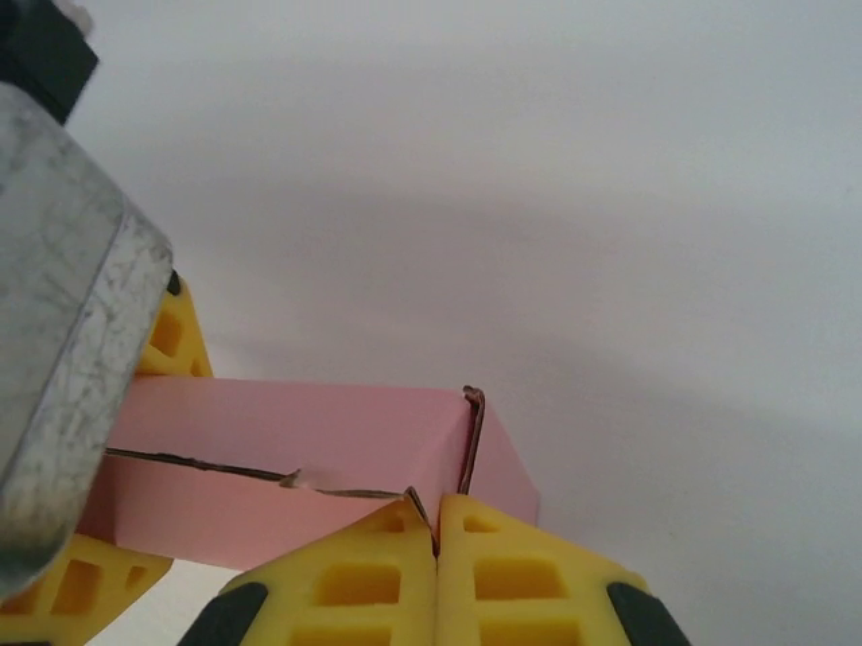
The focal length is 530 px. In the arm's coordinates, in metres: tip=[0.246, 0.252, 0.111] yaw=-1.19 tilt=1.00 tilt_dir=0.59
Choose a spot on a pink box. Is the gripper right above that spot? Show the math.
Pink box: at (367, 444)
Spot straight below the gripper: (439, 522)
Offset right in the picture ≈ -0.009 m
Offset up in the picture ≈ 0.011 m
Picture right, in the arm's axes = (cos(yaw), sin(yaw)) = (cos(-1.19), sin(-1.19)) = (0.372, -0.928)
Picture up, in the arm's axes = (-sin(yaw), cos(yaw)) = (0.928, 0.372)
Move = offset right · picture right + offset up · picture up = -0.009 · (0.372, -0.928) + 0.011 · (0.928, 0.372) = (0.007, 0.012) m
Goal = tip + move = (0.246, 0.252) + (0.007, 0.012) = (0.253, 0.264) m
Length of the move = √(0.007² + 0.012²) = 0.014 m
Lined up (within 0.02 m)? 0.014 < 0.02, so yes
